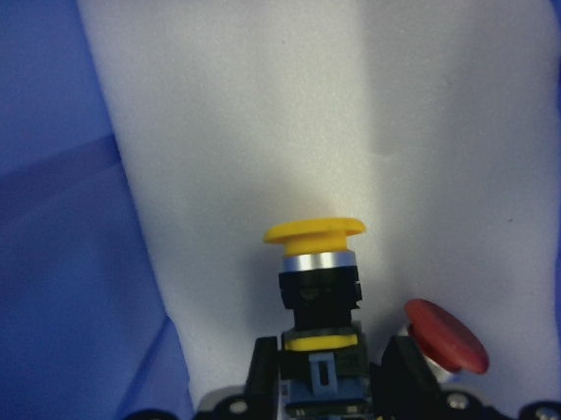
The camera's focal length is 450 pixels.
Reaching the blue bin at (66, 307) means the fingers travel 8.1 cm to the left, 2.9 cm up and 2.4 cm back.
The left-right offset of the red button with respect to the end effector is 4.6 cm to the right.
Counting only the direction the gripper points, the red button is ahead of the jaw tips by 2.0 cm.
